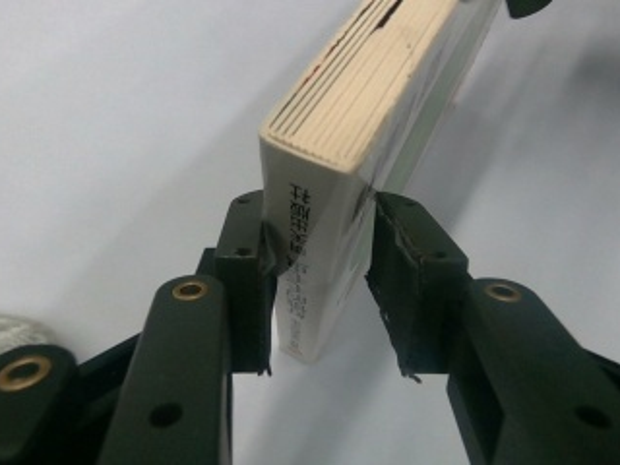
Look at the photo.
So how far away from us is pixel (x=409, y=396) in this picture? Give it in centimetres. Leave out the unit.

17.1

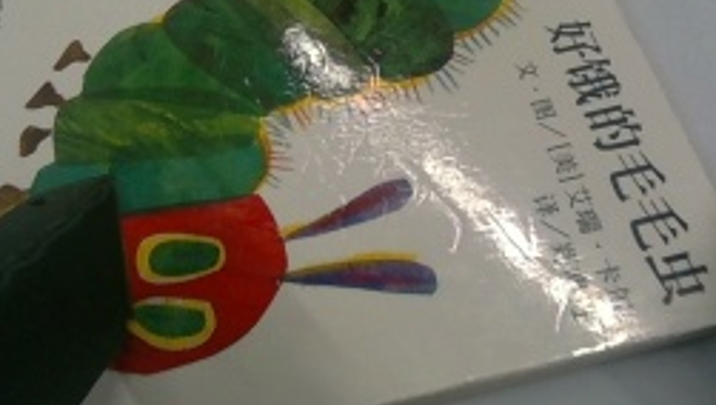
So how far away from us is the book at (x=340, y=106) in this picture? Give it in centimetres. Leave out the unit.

9.7

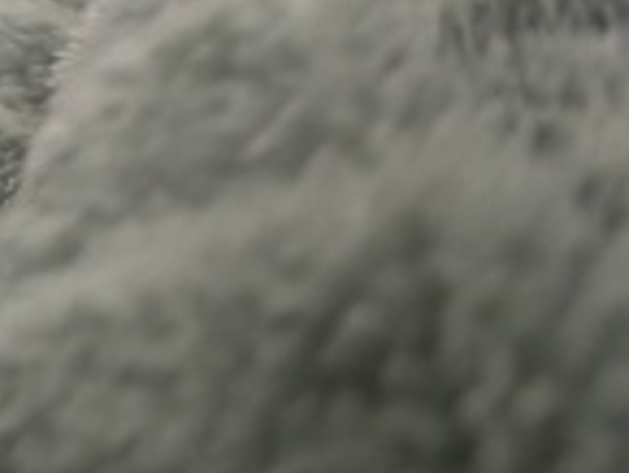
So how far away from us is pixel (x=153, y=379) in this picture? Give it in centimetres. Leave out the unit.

6.7

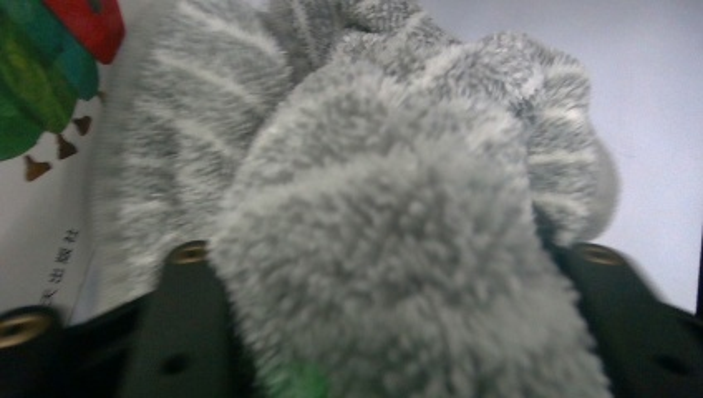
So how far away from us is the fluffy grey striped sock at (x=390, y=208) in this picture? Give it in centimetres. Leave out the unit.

6.6

